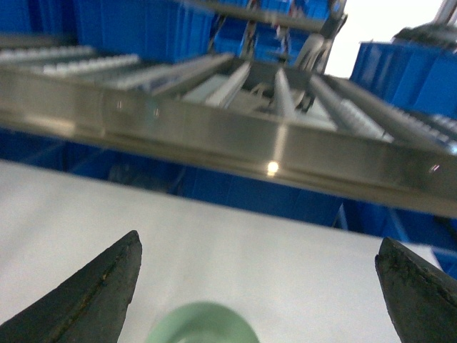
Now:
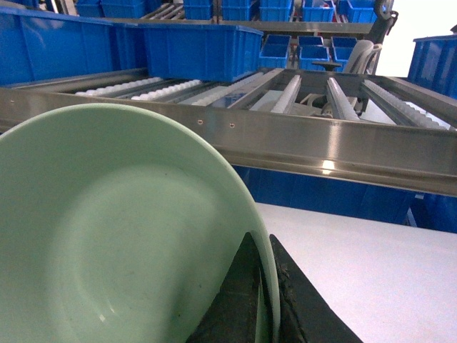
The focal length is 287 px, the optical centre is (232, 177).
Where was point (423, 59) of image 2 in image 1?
[365, 63]
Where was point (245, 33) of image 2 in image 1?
[191, 12]
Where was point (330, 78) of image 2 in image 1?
[277, 72]
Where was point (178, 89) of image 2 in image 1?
[109, 64]
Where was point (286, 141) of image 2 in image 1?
[216, 136]
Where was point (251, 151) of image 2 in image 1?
[178, 144]
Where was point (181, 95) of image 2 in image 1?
[111, 70]
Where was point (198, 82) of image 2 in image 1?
[137, 58]
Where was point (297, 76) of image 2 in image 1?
[245, 65]
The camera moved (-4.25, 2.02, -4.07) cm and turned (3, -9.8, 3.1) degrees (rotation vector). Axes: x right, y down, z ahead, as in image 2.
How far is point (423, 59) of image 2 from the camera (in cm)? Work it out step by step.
Match in image 1: (365, 63)
Lens distortion: small
Corrected for the turn = (365, 63) rotated by (-3, 9.8, -3.1) degrees = (420, 61)
Parallax in x = 420 − 423 = -3 px, too small to triangulate
Depth ≈ 104.4 cm
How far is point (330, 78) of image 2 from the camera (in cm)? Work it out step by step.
Match in image 1: (277, 72)
Lens distortion: small
Corrected for the turn = (277, 72) rotated by (-3, 9.8, -3.1) degrees = (322, 81)
Parallax in x = 322 − 330 = -8 px, too small to triangulate
Depth ≈ 122.2 cm
